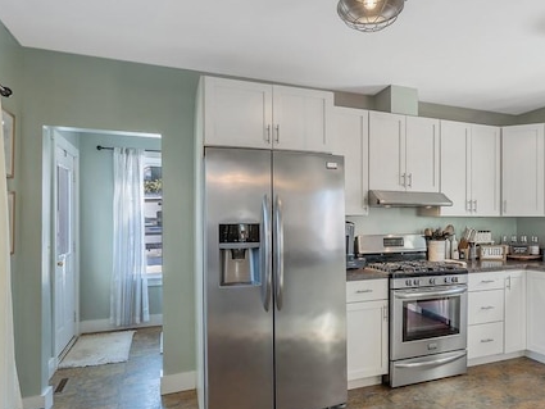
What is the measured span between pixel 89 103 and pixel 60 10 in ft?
2.42

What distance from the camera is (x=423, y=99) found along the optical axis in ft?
12.8

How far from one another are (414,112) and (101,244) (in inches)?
153

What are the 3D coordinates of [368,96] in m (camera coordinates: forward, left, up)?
(3.85, -0.98, 1.07)

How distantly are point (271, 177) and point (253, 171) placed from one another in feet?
0.40

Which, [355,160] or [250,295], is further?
[355,160]

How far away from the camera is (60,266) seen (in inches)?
163

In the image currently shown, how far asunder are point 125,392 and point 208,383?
3.70 ft

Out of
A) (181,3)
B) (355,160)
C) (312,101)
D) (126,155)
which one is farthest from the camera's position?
(126,155)

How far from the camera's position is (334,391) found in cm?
260

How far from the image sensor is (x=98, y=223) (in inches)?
196

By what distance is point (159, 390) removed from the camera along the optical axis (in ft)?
10.3

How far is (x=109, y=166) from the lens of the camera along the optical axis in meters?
5.00

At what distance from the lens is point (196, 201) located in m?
3.01

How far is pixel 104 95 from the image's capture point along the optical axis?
3.18m

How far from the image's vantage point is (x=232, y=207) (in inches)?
98.4

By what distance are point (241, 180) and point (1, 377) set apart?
1.60 metres

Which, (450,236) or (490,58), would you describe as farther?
(450,236)

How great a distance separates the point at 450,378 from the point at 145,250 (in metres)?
3.80

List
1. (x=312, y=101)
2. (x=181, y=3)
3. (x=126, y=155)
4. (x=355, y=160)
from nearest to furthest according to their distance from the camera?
(x=181, y=3), (x=312, y=101), (x=355, y=160), (x=126, y=155)

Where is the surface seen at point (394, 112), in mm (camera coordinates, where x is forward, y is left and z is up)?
(3531, -1140, 853)

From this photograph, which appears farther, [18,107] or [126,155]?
[126,155]

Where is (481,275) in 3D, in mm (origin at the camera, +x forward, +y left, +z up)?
(3229, -1875, -631)
